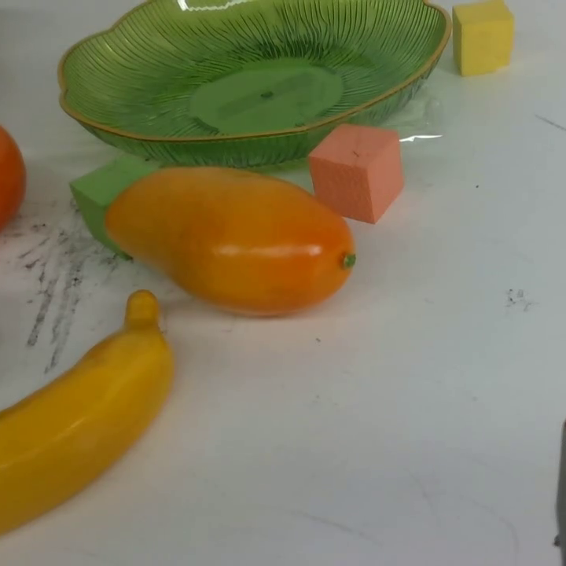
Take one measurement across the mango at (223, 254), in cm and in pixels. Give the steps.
True span ≈ 6.1 cm
Edges: (205, 301), (256, 173)
Apparent span = sqrt((256 - 205)^2 + (301 - 173)^2) = 138 px
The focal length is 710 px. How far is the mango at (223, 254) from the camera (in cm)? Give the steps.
Depth = focal length * true span / apparent span = 710 * 6.1 / 138 = 31.4 cm
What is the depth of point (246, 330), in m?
0.322
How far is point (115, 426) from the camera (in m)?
0.258
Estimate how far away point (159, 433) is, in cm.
28.3
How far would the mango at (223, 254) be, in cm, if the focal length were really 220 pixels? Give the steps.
Depth = focal length * true span / apparent span = 220 * 6.1 / 138 = 9.7 cm
